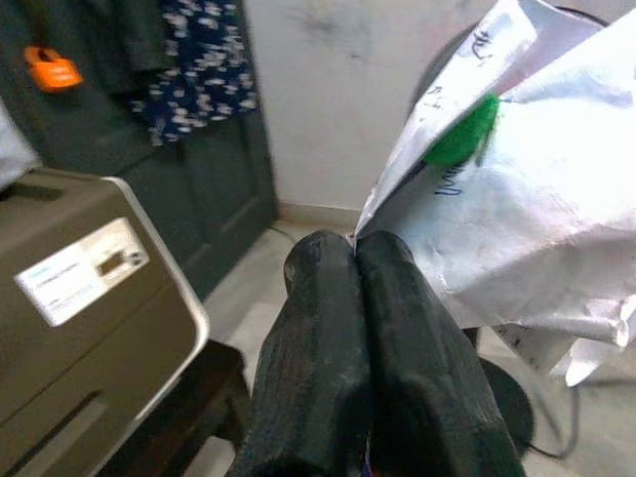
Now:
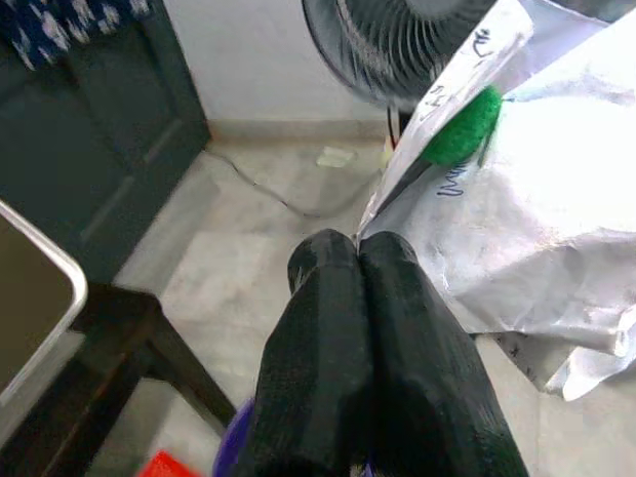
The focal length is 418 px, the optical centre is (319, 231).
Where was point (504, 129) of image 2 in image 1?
moved
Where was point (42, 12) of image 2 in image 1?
[176, 106]
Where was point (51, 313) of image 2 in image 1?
[182, 355]
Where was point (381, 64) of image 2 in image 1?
hidden
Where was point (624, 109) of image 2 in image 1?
moved
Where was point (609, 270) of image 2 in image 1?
moved
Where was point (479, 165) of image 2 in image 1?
moved
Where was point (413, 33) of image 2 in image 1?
hidden
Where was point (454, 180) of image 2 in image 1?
moved
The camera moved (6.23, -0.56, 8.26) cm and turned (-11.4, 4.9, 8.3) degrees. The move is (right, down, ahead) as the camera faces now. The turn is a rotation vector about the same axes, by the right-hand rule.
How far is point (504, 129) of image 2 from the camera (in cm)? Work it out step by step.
Match in image 1: it moved, so can't triangulate
Depth by eye ≈ 10.5 cm
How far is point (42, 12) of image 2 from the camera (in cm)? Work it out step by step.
Match in image 1: (176, 106)
Lens distortion: small
Without the rotation = (176, 106) rotated by (11.4, -4.9, -8.3) degrees = (96, 30)
Parallax in x = 96 - 42 = 54 px
Pixels from centre = 96 - 319 = -223 px
Depth = (focal length * move right - pixels from centre * move ahead) / parallax = (418 * 6.23 - (-223) * 8.26) / 54 = (2604.14 - (-1841.98)) / 54 = 4446.12 / 54 = 82.3 cm
